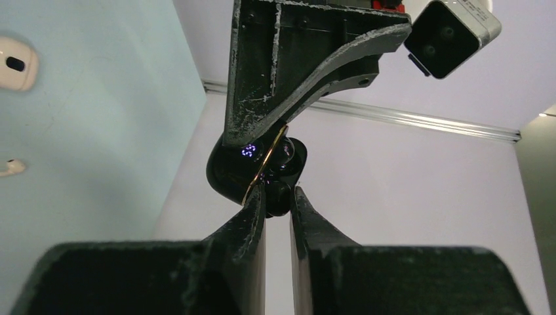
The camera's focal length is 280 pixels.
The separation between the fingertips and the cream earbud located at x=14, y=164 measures 37 centimetres.
